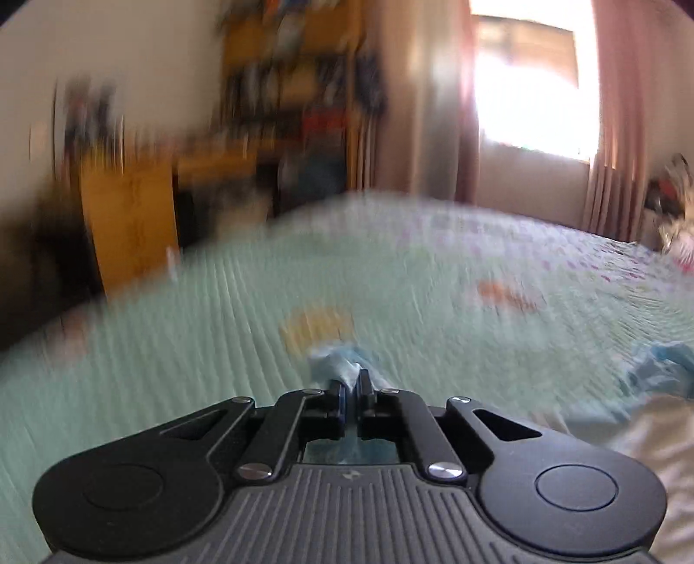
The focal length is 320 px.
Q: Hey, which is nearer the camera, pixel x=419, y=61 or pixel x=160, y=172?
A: pixel x=160, y=172
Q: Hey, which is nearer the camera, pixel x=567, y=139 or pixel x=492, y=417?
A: pixel x=492, y=417
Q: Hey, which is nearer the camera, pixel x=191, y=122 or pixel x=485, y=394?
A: pixel x=485, y=394
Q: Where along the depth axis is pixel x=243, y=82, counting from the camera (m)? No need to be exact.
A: 1.8
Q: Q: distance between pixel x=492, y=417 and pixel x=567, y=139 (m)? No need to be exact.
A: 2.6
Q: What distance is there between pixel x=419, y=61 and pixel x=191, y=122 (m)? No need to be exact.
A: 1.5
